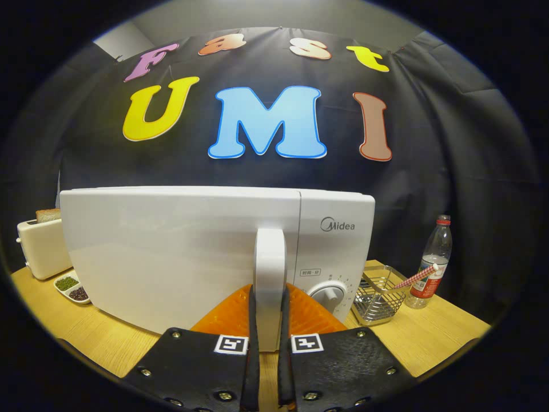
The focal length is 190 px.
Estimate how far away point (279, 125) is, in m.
0.494
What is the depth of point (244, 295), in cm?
12.1
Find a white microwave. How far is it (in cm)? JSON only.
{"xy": [195, 252], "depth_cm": 14.2}
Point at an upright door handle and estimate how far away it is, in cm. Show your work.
Position in the image: (270, 269)
Opposite edges: (253, 289), (283, 290)
Span in pixels = √((283 - 253)² + (290 - 289)²) = 30 px
Physical span ≈ 2.0 cm
Distance = focal length · physical span / span in pixels = 190 · 2.0 / 30 = 12.7 cm
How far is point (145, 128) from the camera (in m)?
0.481
